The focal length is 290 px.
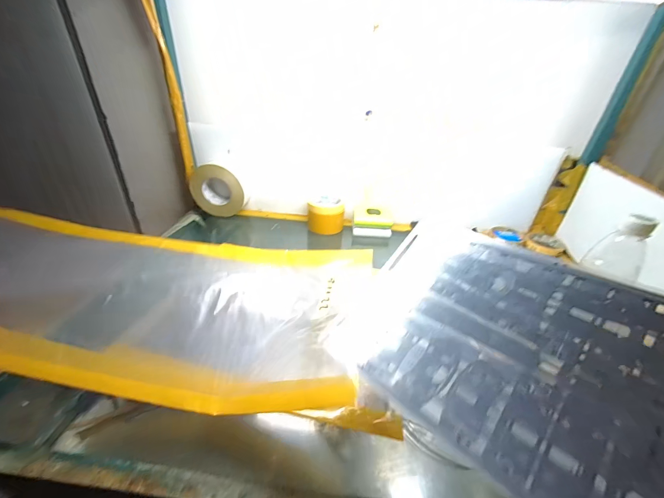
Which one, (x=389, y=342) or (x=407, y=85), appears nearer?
(x=389, y=342)

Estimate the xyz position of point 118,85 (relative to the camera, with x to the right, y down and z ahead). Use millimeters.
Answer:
(-576, -443, 779)

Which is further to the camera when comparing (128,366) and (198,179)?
(198,179)

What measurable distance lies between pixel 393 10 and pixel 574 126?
50.0 centimetres

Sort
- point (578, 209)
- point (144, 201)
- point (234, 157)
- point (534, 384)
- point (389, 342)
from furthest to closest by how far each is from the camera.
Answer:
point (144, 201)
point (234, 157)
point (578, 209)
point (389, 342)
point (534, 384)

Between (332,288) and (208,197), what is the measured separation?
0.53 meters

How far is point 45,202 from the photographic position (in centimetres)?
111.2

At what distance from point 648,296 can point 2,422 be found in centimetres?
78.2

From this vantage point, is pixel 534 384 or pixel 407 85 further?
pixel 407 85

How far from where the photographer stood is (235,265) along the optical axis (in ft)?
1.53

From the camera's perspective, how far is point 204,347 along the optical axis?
369mm

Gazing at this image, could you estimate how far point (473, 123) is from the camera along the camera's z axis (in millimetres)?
728

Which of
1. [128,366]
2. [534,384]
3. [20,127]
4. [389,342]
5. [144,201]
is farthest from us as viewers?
[20,127]

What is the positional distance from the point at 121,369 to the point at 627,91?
3.395 feet

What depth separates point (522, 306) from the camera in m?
0.30

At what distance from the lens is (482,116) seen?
714mm

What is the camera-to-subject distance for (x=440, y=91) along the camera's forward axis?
72.4 centimetres

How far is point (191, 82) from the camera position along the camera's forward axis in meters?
0.77

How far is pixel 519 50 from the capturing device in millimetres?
615

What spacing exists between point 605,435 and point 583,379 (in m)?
0.04

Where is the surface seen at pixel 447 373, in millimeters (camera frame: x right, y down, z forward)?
(109, 119, 274)

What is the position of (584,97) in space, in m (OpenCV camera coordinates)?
(0.562, -0.339, 0.643)

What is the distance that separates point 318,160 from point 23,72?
1.26 metres
